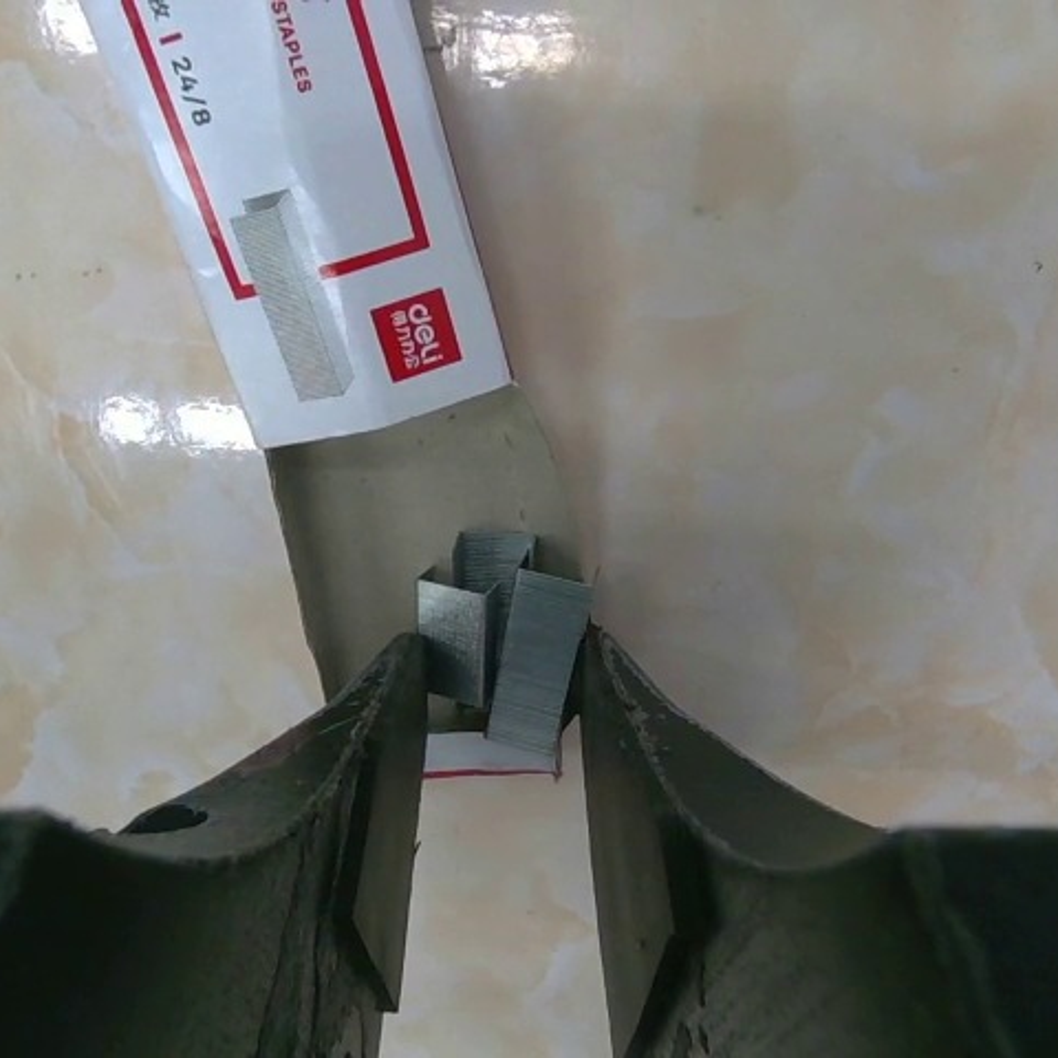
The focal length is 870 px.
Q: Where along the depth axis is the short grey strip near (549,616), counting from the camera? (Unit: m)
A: Approx. 0.141 meters
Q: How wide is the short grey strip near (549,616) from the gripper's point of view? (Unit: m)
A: Approx. 0.012 meters
